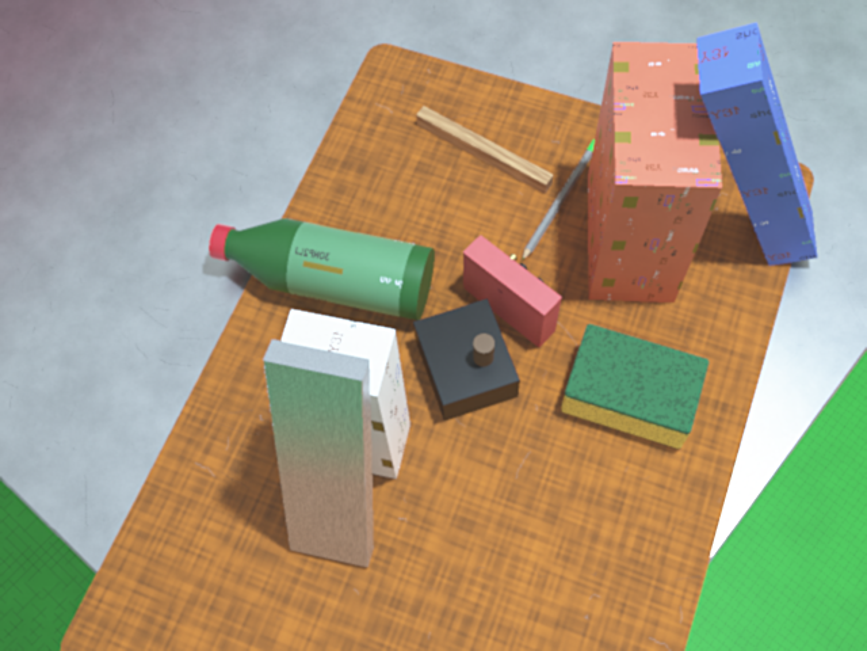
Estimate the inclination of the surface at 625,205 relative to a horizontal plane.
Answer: 90°
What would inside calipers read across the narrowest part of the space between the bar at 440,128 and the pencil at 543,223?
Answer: 1.1 cm
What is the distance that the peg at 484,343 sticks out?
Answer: 2.7 cm
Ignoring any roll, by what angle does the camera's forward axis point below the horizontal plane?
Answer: 65°
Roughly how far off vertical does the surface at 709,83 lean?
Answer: 66°
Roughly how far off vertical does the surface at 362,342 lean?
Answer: 90°
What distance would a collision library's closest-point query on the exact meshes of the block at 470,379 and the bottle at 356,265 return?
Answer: 0.6 cm
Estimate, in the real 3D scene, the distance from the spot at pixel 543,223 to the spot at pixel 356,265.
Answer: 17.9 cm
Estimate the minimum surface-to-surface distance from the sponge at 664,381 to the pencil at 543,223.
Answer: 9.2 cm
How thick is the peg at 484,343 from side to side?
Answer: 1.6 cm
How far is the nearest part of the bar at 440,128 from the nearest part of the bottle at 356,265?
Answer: 11.8 cm
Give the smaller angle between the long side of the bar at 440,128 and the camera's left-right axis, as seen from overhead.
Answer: 34°
